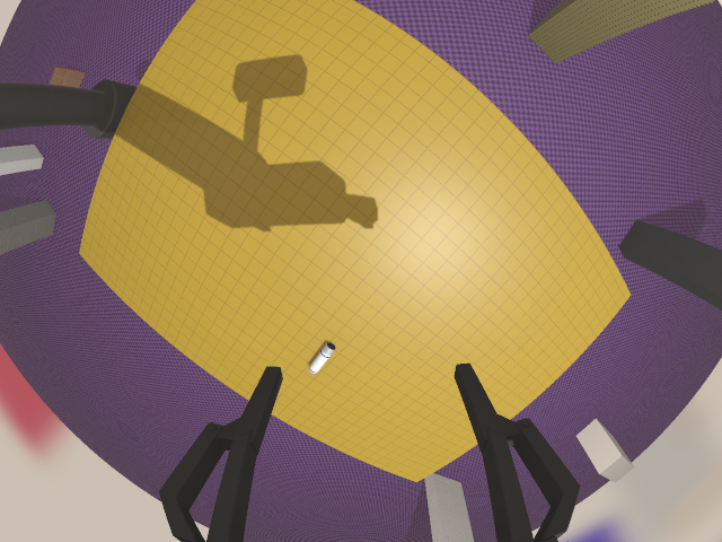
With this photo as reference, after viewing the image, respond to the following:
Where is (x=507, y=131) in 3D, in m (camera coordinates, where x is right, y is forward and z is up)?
(0.168, 0.283, 0.160)

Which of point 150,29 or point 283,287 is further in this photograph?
point 150,29

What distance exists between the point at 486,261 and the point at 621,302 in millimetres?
283

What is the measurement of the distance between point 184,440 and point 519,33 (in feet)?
11.157

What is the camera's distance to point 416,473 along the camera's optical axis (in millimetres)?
479

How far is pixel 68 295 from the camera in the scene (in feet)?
4.635

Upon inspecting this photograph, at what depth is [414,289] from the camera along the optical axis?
0.349 meters

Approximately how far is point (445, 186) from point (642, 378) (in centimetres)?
274.5

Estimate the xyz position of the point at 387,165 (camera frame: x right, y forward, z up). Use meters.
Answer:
(0.029, 0.303, 0.114)

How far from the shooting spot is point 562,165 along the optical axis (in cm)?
108.2

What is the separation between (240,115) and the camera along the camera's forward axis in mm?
286

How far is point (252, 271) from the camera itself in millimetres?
348

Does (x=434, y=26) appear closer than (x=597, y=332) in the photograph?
No

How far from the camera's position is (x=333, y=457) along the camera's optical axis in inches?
68.15

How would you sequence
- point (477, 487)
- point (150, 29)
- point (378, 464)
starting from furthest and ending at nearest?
point (477, 487) → point (150, 29) → point (378, 464)

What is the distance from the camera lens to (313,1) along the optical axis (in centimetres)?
23.7

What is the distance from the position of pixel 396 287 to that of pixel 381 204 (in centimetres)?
9.9
